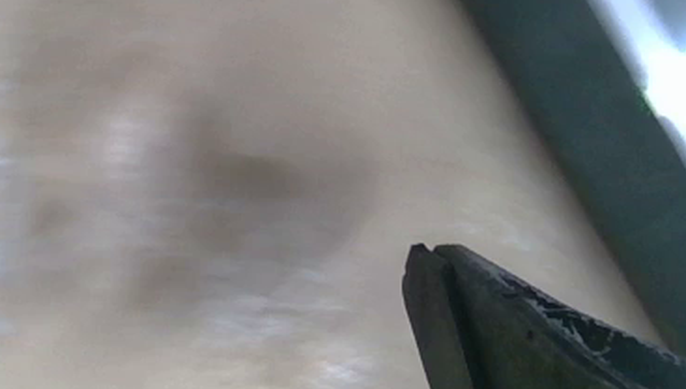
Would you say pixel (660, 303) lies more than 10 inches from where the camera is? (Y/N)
N
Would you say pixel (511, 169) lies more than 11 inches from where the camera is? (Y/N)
N
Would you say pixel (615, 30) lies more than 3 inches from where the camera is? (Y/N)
Y
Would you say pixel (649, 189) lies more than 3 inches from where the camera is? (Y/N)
Y
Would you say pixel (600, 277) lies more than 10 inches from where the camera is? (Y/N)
N
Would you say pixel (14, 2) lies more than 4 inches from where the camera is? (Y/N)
Y
